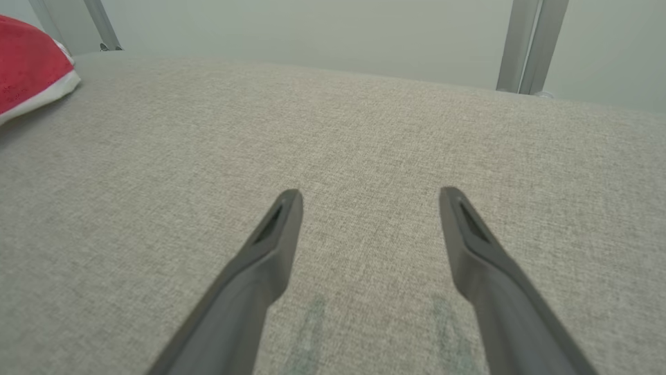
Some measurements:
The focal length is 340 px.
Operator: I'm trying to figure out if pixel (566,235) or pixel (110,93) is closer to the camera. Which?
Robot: pixel (566,235)
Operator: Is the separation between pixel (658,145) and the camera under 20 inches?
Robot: yes
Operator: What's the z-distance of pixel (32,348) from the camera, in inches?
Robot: 5.5 inches
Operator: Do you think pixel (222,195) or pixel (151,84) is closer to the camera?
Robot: pixel (222,195)
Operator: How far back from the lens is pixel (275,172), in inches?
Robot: 8.0 inches
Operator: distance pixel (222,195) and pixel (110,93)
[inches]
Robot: 8.6 inches
